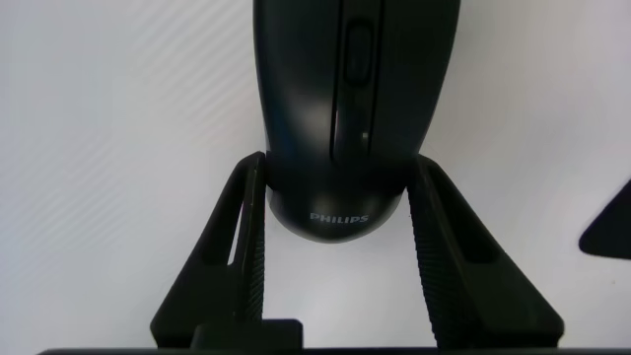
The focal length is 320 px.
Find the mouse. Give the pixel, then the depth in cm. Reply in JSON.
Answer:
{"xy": [325, 80], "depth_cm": 8.9}

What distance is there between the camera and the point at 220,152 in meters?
0.165

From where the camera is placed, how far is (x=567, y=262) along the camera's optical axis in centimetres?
21.9

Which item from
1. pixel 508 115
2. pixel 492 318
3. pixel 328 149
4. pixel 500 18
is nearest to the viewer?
pixel 492 318

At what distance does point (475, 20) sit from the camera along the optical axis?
0.134m

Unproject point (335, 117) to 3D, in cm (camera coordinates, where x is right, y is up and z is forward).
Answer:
(0.8, 1.7, 9.3)

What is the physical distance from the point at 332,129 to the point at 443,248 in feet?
0.147

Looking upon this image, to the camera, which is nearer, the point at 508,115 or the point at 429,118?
the point at 429,118

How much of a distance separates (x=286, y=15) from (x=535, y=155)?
0.158m

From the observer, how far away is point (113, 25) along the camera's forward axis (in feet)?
0.432

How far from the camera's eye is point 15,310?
0.751 ft

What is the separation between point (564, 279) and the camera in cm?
22.9

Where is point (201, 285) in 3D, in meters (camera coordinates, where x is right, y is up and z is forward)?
(-0.025, -0.026, 0.075)

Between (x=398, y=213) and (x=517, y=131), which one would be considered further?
(x=398, y=213)

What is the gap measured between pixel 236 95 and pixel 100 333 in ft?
0.752

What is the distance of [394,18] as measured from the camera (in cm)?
8.5

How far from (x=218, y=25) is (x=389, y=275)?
18.3cm

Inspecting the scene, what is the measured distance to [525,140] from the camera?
0.166 m
